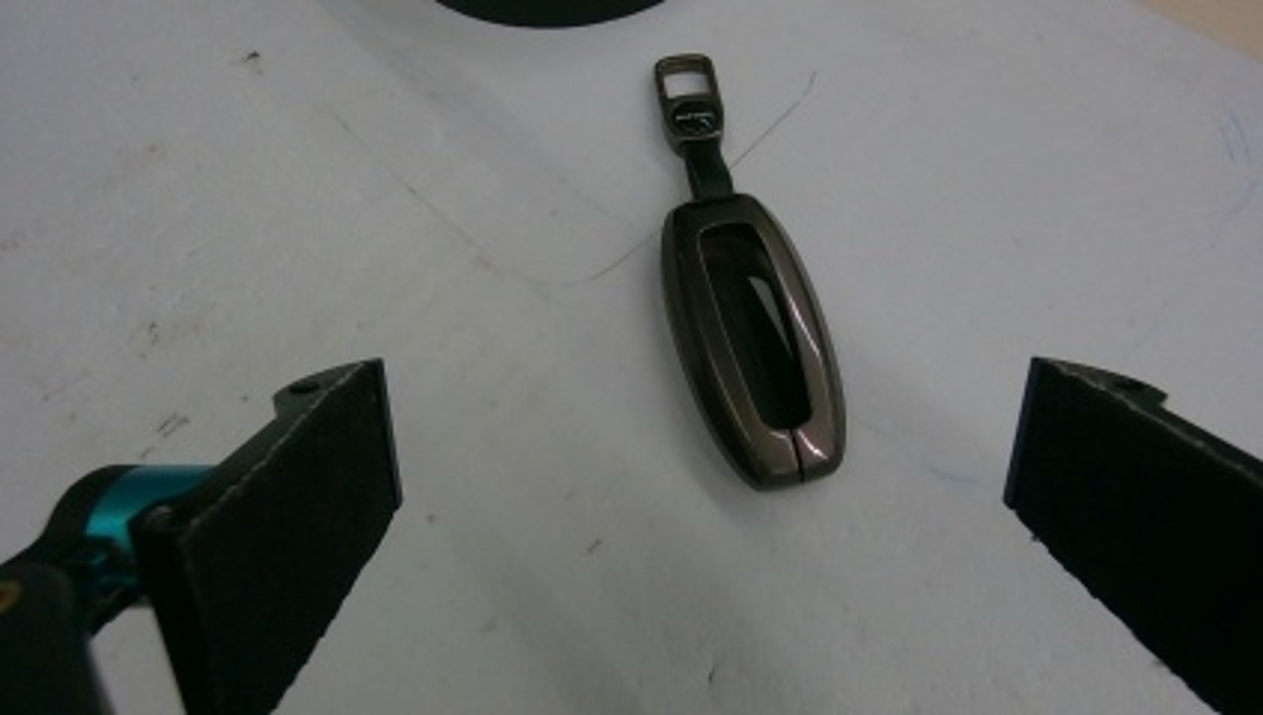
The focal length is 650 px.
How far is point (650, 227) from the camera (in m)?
0.207
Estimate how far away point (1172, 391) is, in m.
0.181
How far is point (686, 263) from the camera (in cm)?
18.2
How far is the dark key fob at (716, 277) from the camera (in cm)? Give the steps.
Physical size ≈ 3.8 cm
Edges: (664, 296), (793, 250)
Apparent size = √((793 − 664)² + (296 − 250)²) = 137 px
Distance from the camera = focal length × physical size ÷ apparent size = 650 × 3.8 ÷ 137 = 18.0 cm
